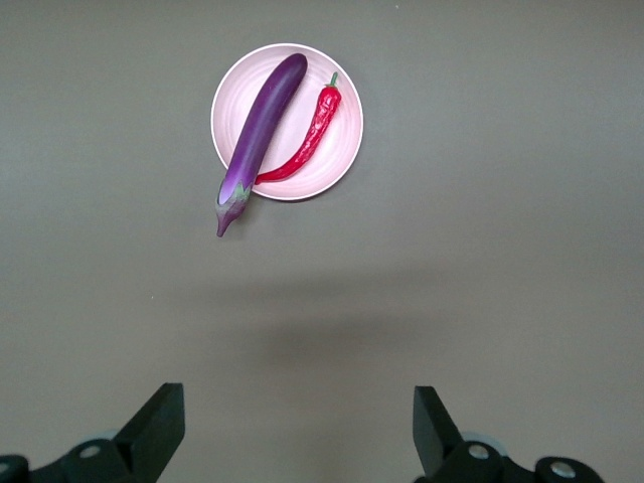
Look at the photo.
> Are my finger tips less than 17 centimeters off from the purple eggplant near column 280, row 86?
No
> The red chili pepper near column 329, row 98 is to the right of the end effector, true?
Yes
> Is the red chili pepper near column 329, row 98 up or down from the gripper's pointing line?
Up
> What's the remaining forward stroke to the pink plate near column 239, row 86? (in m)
0.366 meters
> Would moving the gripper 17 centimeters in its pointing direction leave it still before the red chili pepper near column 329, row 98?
Yes
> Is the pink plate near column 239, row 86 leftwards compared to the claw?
Yes
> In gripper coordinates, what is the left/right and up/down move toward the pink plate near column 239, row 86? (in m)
0.102 meters left, 0.240 meters up
